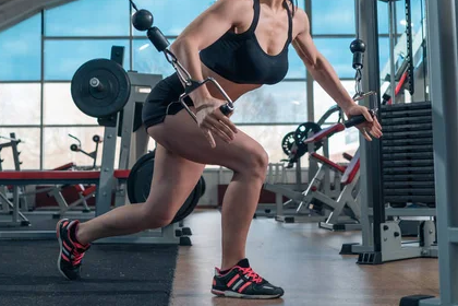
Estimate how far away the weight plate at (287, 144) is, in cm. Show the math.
Edge pixels: (292, 131), (285, 155)
Real size ≈ 24.1 cm
Size in the image = √((292 - 285)² + (155 - 131)²) = 25 px
Focal length ≈ 740 px
Distance = focal length · real size / size in the image = 740 · 24.1 / 25 = 713.4 cm
